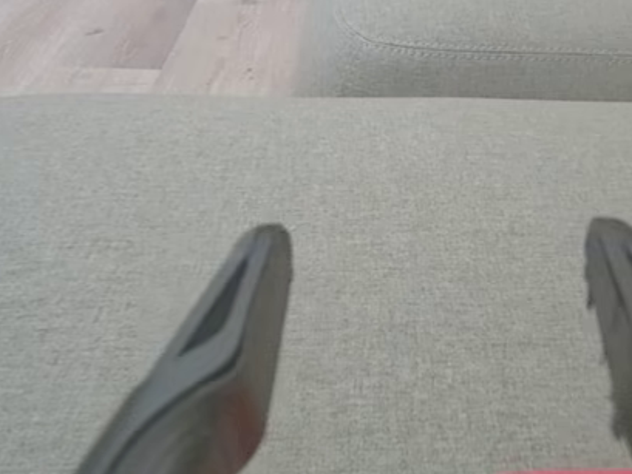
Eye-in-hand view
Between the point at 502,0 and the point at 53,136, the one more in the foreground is the point at 53,136.
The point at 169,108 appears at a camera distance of 43.6 centimeters.
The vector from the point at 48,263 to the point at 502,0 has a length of 43.7 centimeters.
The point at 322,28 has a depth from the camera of 64.8 centimeters.
